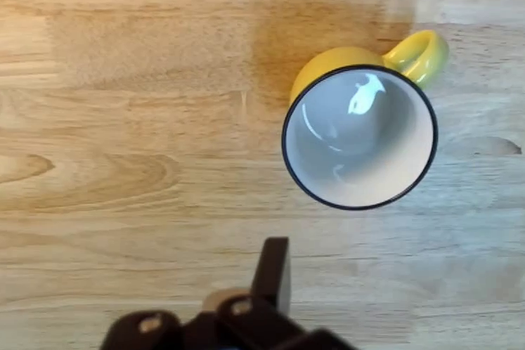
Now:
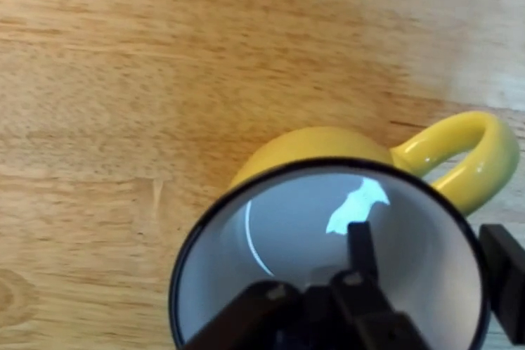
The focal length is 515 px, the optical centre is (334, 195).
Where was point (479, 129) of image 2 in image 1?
[427, 40]
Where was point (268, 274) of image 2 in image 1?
[320, 139]
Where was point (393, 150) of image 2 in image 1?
[383, 57]
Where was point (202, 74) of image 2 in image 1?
[263, 24]
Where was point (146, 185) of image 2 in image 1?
[237, 94]
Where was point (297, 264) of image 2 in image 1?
[334, 132]
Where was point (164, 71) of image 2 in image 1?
[241, 24]
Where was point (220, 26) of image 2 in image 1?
out of view
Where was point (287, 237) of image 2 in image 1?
[324, 116]
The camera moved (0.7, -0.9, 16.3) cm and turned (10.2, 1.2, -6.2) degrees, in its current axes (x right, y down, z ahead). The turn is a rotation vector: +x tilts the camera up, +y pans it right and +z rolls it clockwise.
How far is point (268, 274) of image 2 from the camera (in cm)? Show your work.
Match in image 1: (320, 139)
Lens distortion: small
Corrected for the turn = (320, 139) rotated by (-10.2, -1.2, 6.2) degrees = (310, 229)
Parallax in y = 229 - 274 = -45 px
Pixels from centre = 229 - 195 = 34 px
Depth = (focal length × move down - pixels from centre × move ahead) / parallax = (515 × (-0.9) - 34 × 16.3) / (-45) = (-463.5 - 554.2) / (-45) = -1017.7 / (-45) = 22.6 cm
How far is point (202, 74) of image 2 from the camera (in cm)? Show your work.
Match in image 1: (263, 24)
Lens distortion: small
Corrected for the turn = (263, 24) rotated by (-10.2, -1.2, 6.2) degrees = (269, 114)
Parallax in x = 269 - 202 = 67 px
Pixels from centre = 269 - 334 = -65 px
Depth = (focal length × move right - pixels from centre × move ahead) / parallax = (515 × 0.7 - (-65) × 16.3) / 67 = (360.5 - (-1059.5)) / 67 = 1420 / 67 = 21.2 cm
